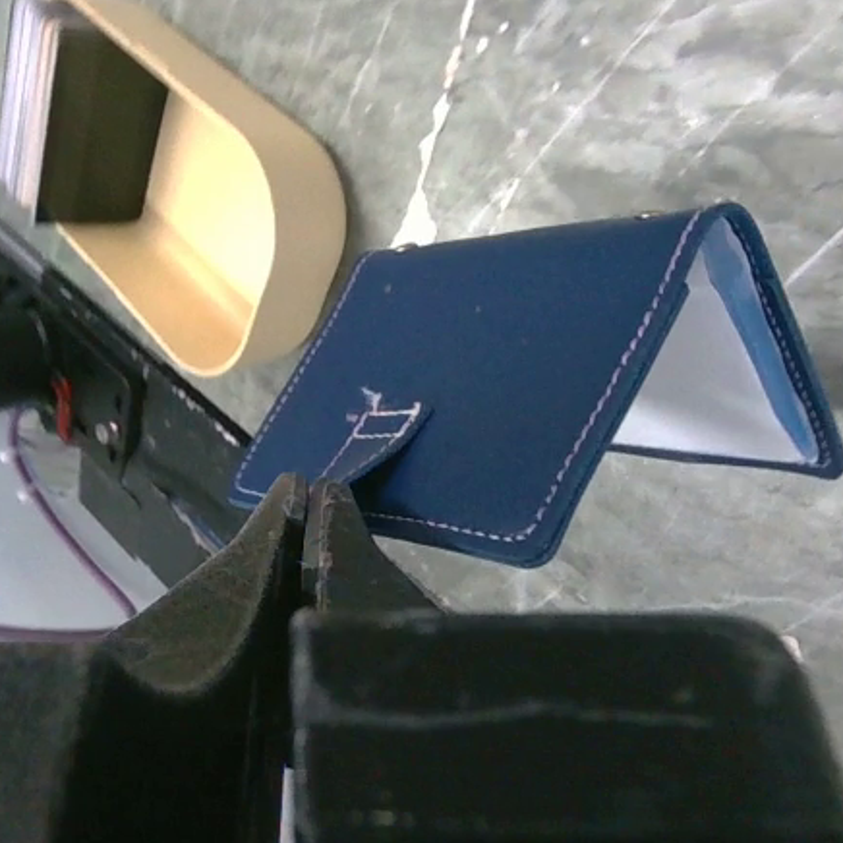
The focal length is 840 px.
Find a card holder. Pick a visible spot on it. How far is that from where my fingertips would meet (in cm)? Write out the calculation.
Where the fingertips would meet: at (317, 496), depth: about 14.9 cm
Card holder: at (524, 350), depth: about 15.4 cm
Forward = object depth - fingertip depth = 15.4 - 14.9 = 0.5 cm
Right of the fingertips: about 3.8 cm
Down from the fingertips: about -2.6 cm
Total distance = sqrt(forward^2 + right^2 + down^2) = sqrt(0.5^2 + 3.8^2 + (-2.6)^2) = 4.6 cm
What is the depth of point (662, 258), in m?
0.144
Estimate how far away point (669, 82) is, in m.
0.228
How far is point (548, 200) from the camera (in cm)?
26.1
